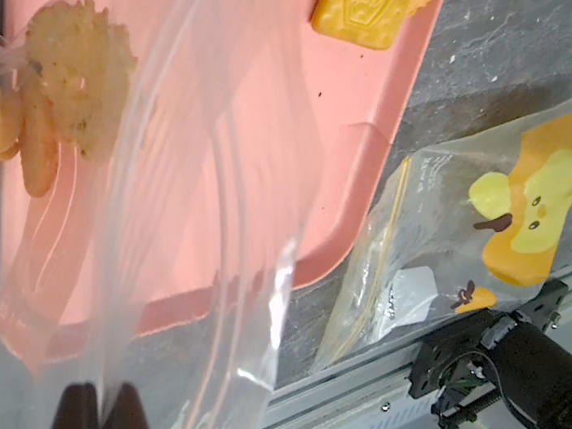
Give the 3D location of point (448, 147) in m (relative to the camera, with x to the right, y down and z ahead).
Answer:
(0.087, -0.040, 0.368)

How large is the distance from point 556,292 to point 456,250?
0.264m

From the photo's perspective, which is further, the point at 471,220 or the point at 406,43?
the point at 471,220

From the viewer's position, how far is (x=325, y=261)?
37.2cm

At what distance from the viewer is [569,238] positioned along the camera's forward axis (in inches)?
25.38

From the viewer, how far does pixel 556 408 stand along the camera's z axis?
57.8 centimetres

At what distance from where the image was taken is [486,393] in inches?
28.23

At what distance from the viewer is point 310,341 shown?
1.434 ft

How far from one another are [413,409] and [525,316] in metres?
0.130

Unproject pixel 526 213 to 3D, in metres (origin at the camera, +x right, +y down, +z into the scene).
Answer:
(0.149, -0.007, 0.447)

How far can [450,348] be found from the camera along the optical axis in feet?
1.902

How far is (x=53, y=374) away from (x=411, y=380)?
388mm

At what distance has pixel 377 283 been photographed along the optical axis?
0.408 metres

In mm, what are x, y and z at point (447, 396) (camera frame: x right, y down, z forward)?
(142, 162, 670)

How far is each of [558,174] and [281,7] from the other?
0.263 metres

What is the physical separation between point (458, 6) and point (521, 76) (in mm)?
103

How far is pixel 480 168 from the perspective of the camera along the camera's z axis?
0.397 m

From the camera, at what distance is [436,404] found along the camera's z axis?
2.176 ft

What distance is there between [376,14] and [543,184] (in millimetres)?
220
